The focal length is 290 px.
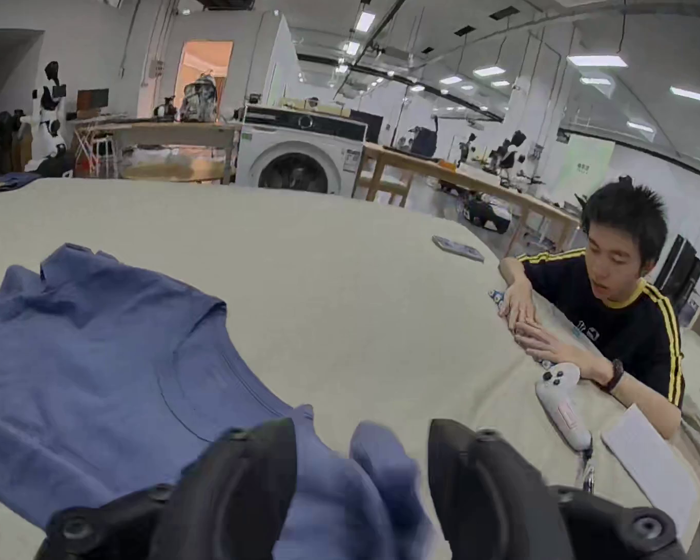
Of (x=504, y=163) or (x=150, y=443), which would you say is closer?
(x=150, y=443)

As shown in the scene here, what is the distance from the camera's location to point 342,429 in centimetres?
24.7

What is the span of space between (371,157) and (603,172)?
4258 millimetres

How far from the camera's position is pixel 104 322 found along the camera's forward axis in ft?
0.901

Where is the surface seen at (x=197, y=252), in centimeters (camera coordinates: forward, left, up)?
(46.5, 26.7, 5.0)

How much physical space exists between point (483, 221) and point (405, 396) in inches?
167.21

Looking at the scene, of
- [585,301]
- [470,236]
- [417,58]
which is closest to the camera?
[585,301]

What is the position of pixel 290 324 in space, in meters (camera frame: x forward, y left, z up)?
(0.362, 0.076, -0.056)

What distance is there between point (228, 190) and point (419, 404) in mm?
830

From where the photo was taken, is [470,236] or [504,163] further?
[504,163]

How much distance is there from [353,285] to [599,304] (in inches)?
22.65

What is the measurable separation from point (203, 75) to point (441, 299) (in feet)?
5.836

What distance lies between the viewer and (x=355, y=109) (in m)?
7.186

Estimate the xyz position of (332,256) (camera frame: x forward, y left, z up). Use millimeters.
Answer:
(559, 33, 45)

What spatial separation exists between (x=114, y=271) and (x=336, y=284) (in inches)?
13.18

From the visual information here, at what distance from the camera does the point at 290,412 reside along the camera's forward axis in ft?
0.813

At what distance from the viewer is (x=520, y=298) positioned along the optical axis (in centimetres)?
53.0

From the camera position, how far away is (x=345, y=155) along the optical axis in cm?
134.9

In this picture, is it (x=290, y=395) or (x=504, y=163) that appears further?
(x=504, y=163)

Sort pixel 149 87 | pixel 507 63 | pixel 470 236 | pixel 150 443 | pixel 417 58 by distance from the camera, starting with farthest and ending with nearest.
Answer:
pixel 417 58
pixel 507 63
pixel 149 87
pixel 470 236
pixel 150 443

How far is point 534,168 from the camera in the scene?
5442mm

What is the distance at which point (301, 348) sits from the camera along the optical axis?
1.081 ft

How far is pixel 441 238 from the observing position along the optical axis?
0.803 m
